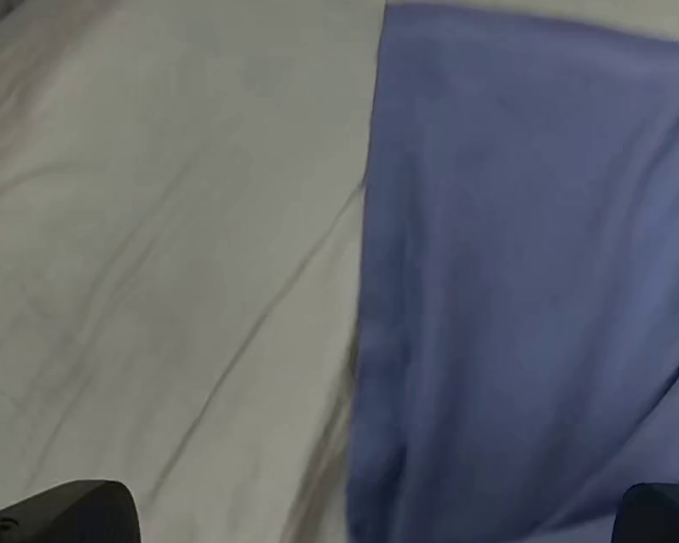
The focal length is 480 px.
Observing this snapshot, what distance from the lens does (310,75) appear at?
0.997 ft

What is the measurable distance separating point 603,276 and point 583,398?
0.07 metres

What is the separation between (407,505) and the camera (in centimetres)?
15.8

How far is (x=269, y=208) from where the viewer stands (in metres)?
0.24

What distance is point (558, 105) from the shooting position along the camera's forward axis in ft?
0.92

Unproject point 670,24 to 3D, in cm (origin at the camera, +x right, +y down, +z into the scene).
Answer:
(31.7, -24.2, 35.5)

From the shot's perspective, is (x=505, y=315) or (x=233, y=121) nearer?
(x=505, y=315)

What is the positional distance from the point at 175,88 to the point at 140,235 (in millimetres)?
128

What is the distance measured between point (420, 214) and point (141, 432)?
0.526ft

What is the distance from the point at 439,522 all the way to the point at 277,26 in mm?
348

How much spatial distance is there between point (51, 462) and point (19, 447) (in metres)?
0.02

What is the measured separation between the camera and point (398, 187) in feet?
0.80

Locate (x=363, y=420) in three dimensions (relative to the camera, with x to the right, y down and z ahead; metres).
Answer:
(0.008, 0.057, 0.177)

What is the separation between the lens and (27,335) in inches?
8.10

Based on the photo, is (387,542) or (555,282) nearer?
(387,542)

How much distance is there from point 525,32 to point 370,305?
274mm

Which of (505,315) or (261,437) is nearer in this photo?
(261,437)

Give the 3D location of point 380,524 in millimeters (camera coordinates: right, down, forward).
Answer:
(13, 90, 157)

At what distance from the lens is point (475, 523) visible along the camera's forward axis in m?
0.15

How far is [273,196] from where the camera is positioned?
24.4 cm

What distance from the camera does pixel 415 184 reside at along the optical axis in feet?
0.81

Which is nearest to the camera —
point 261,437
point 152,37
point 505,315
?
point 261,437

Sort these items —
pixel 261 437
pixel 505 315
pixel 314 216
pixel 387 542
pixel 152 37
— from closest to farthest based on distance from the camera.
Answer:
pixel 387 542
pixel 261 437
pixel 505 315
pixel 314 216
pixel 152 37
